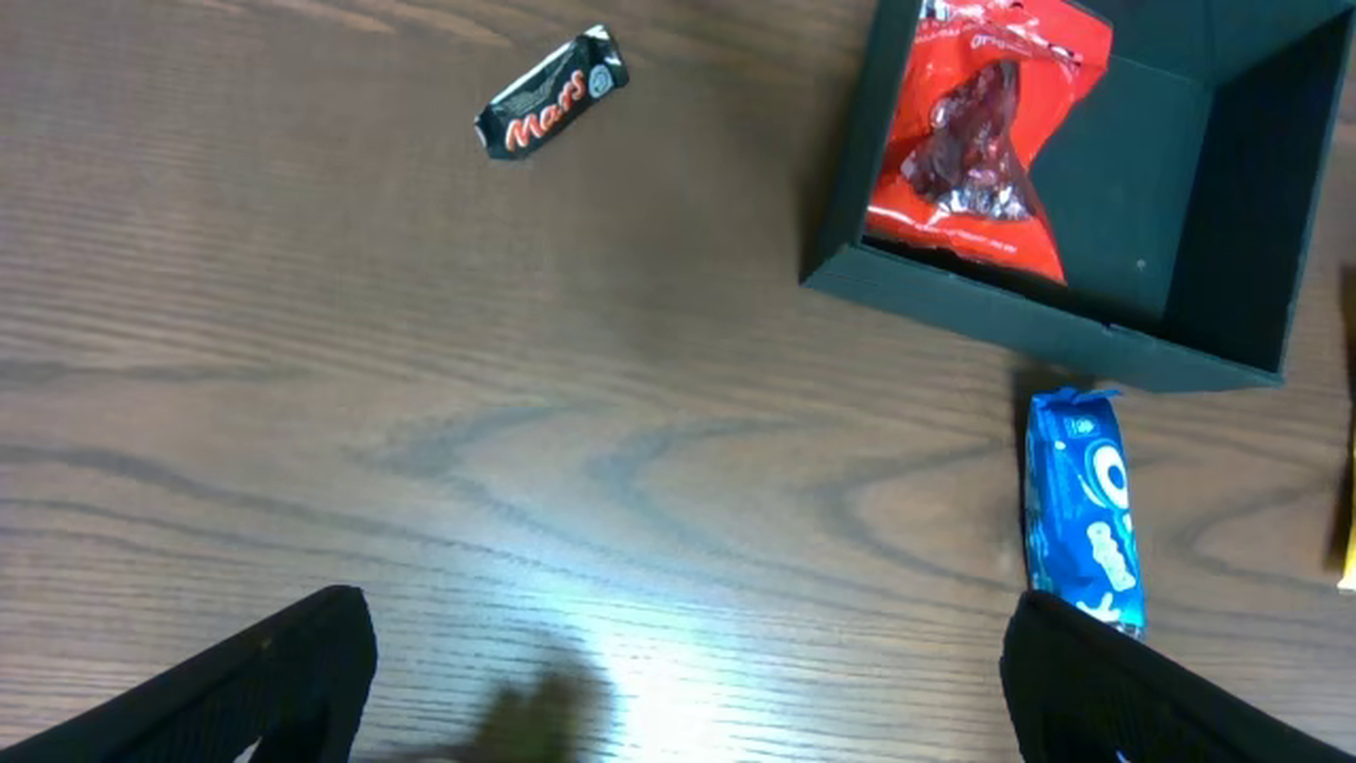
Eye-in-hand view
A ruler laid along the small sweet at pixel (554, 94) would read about 0.08 metres.
